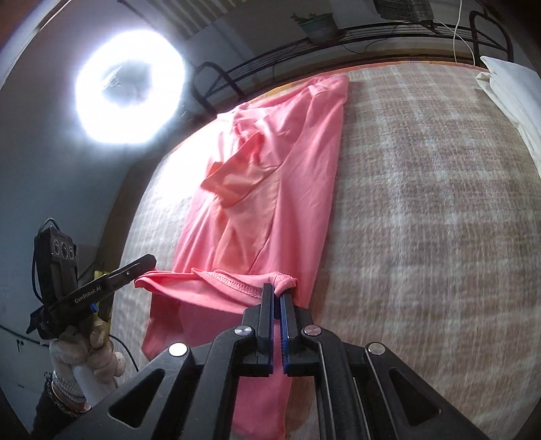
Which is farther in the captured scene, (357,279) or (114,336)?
(114,336)

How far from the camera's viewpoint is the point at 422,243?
12.1 cm

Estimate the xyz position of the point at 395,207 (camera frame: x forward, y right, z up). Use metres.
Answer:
(0.141, 0.096, 0.022)

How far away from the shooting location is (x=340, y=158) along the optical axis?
18.6cm

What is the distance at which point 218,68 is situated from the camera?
83.1 centimetres

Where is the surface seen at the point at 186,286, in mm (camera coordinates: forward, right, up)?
(164, -74, -44)

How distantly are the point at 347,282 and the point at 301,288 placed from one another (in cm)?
3.5

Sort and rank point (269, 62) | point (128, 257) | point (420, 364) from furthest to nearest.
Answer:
1. point (269, 62)
2. point (128, 257)
3. point (420, 364)

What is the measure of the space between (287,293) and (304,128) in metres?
0.191

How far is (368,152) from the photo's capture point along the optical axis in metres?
0.171

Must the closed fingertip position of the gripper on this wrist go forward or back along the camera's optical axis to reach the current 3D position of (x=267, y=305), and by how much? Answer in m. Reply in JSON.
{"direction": "back", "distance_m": 0.032}

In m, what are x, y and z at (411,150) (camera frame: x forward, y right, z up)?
(0.147, 0.126, 0.077)

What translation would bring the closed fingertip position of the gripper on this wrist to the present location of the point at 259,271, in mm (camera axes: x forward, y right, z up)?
(44, -12, 6)

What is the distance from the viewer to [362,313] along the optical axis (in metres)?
0.127

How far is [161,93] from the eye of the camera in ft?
1.122

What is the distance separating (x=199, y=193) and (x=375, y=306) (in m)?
0.269

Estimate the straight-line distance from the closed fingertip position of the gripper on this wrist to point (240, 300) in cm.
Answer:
2.6

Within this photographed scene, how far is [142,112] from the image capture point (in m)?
0.350

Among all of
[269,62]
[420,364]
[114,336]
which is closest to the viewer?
[420,364]

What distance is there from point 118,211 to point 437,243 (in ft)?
7.363

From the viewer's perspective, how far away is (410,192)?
0.449 feet

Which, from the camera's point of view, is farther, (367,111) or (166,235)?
(166,235)

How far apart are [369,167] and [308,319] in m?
0.144

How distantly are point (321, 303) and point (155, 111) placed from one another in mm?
513

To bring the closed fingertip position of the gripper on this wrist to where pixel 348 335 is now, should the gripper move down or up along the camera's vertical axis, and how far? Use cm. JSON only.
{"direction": "down", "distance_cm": 3.3}

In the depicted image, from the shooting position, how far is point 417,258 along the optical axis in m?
0.119

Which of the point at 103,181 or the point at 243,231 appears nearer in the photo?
the point at 243,231
